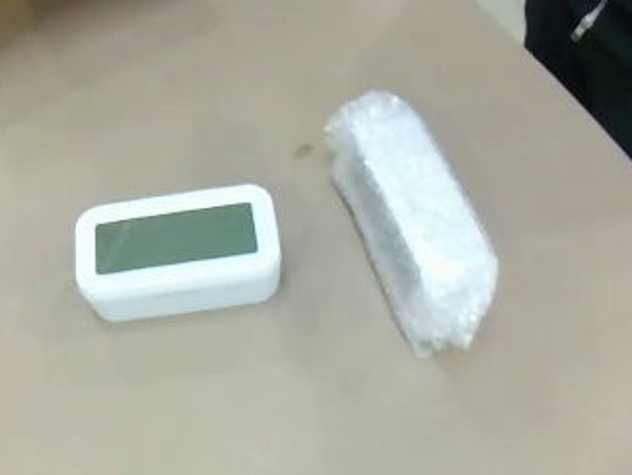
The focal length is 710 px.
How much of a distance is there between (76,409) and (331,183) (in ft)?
0.735

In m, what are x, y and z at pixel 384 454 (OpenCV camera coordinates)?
(0.040, 0.121, 0.386)

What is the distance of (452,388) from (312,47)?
0.290 meters

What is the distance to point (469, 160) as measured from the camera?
0.488 meters

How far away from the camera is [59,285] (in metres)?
0.451

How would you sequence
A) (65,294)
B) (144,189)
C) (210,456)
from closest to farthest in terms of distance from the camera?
(210,456), (65,294), (144,189)

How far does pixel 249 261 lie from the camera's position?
410 mm

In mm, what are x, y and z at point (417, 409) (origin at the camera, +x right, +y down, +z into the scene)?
(60, 98, 399)

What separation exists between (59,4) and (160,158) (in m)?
0.223

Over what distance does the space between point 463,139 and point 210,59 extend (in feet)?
0.676

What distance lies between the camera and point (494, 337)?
420mm

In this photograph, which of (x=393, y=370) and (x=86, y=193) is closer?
(x=393, y=370)

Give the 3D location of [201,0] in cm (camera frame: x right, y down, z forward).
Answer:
(-9.5, -20.7, 58.8)

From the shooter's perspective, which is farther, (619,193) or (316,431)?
(619,193)

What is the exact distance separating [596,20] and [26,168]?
0.496 m

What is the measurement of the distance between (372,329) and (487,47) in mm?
262

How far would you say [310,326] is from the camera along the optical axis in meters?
0.428

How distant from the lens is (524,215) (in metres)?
0.465

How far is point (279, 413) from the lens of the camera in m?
0.401

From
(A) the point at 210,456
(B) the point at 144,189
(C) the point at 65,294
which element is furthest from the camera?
(B) the point at 144,189

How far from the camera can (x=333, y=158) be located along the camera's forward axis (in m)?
0.491

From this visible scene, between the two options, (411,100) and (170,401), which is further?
(411,100)

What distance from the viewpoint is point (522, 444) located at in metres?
0.385
